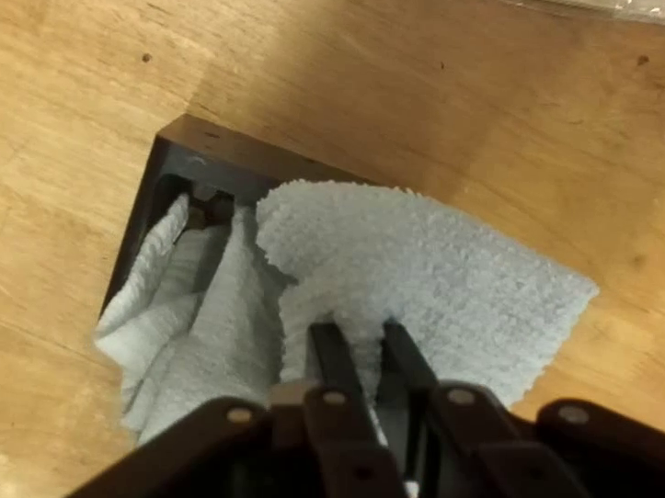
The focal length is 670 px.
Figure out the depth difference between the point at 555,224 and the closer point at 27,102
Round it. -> 6 centimetres
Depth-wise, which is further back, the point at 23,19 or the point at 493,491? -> The point at 23,19
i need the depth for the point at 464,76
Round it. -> 36 centimetres
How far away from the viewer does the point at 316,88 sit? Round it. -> 35 centimetres
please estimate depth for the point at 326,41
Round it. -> 34 centimetres
